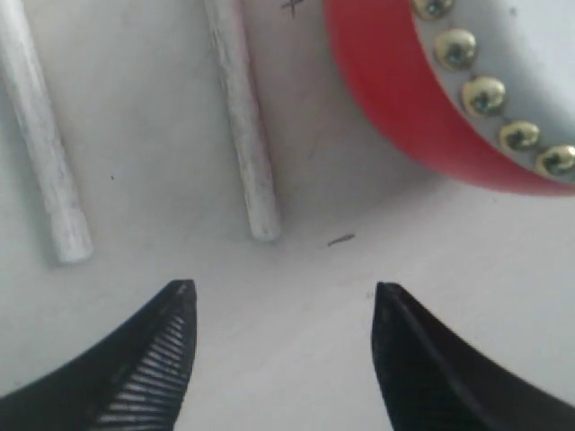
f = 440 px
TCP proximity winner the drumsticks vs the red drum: the red drum
